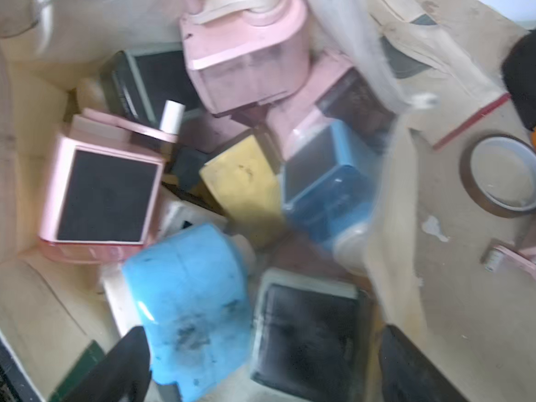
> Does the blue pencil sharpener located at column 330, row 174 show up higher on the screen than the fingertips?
yes
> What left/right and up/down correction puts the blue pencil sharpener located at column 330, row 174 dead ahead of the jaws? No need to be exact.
4 centimetres to the right, then 1 centimetre up
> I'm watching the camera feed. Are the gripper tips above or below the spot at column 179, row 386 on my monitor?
above
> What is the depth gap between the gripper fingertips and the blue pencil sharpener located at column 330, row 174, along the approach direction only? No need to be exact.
10 centimetres
